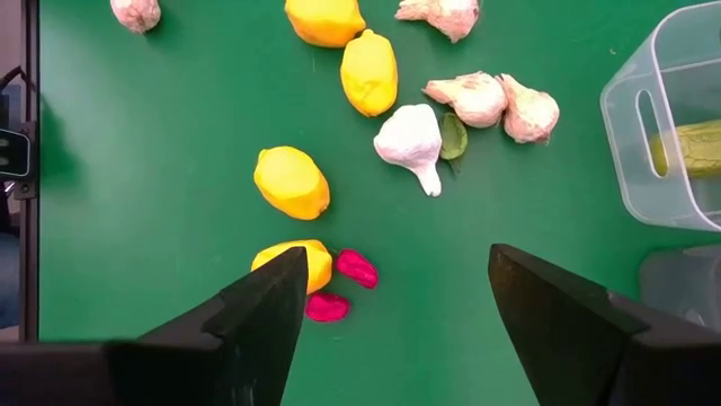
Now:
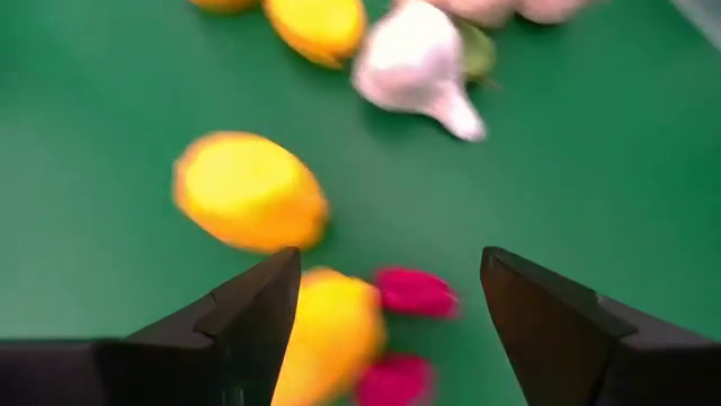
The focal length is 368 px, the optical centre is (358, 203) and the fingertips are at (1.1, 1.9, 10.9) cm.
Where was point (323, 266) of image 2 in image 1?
[314, 239]
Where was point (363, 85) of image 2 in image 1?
[375, 143]
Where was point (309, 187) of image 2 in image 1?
[322, 195]
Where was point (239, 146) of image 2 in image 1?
[292, 159]
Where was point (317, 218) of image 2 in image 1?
[321, 210]
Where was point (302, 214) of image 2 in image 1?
[313, 207]
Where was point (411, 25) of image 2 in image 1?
[413, 123]
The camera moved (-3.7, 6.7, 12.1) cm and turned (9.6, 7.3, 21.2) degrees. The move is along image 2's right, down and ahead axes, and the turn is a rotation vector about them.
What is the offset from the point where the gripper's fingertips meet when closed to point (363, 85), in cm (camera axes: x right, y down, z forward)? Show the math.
In image 1: (375, 143)
Lens distortion: small
With the camera's turn undone = (375, 143) rotated by (-9.6, -7.3, -21.2) degrees = (318, 210)
Shift in y = 210 - 85 = 125 px
Pixels from centre = 210 - 203 = 7 px
Depth = (focal length × move down - pixels from centre × move ahead) / shift = (368 × 6.7 - 7 × 12.1) / 125 = (2465.6 - 84.7) / 125 = 2380.9 / 125 = 19.0 cm
Right of the camera = (x - centre x) × depth / focal length = (363 - 358) × 19.0 / 368 = 0.3 cm
Down from the camera = (y - centre y) × depth / focal length = (85 - 203) × 19.0 / 368 = -6.1 cm
From the fingertips = (right, down, depth) - fingertips = (0.3, -6.1, 19.0) - (1.1, 1.9, 10.9) = (-0.8, -8.0, 8.1) cm
Between the fingers? no
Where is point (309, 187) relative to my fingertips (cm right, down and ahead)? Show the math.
In image 1: (322, 195)
Lens distortion: small
With the camera's turn undone = (322, 195) rotated by (-9.6, -7.3, -21.2) degrees = (285, 279)
Shift in y = 279 - 187 = 92 px
Pixels from centre = 279 - 203 = 76 px
Depth = (focal length × move down - pixels from centre × move ahead) / shift = (368 × 6.7 - 76 × 12.1) / 92 = (2465.6 - 919.6) / 92 = 1546 / 92 = 16.8 cm
Right of the camera = (x - centre x) × depth / focal length = (309 - 358) × 16.8 / 368 = -2.2 cm
Down from the camera = (y - centre y) × depth / focal length = (187 - 203) × 16.8 / 368 = -0.7 cm
From the fingertips = (right, down, depth) - fingertips = (-2.2, -0.7, 16.8) - (1.1, 1.9, 10.9) = (-3.3, -2.6, 5.9) cm
Between the fingers? no
